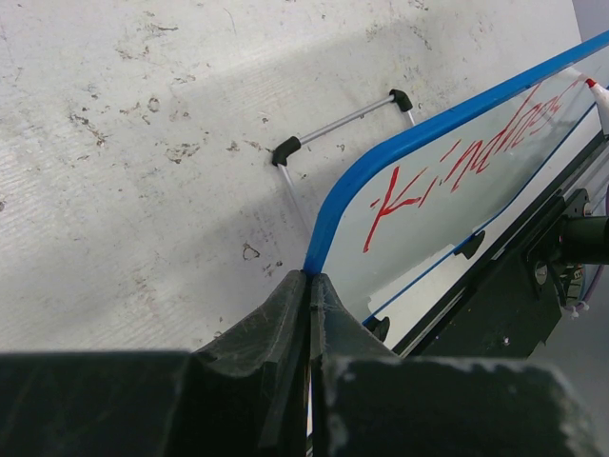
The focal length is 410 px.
How far does point (199, 296) lie from the point of view of this shot? Tell me briefly. -> Looks like 0.265 meters.
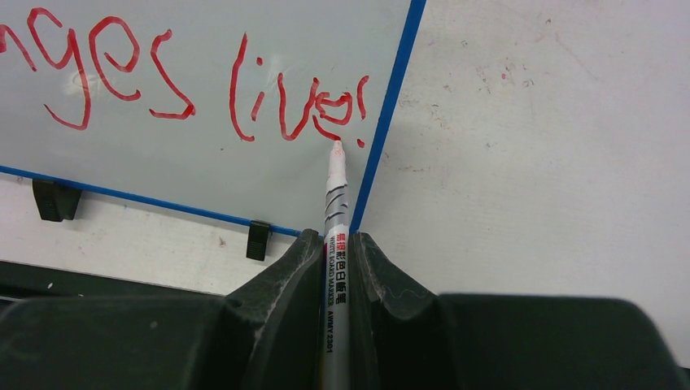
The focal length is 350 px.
How far does point (493, 158) lie from the point of view of this shot? Tell me briefly. -> Looks like 0.288 meters.
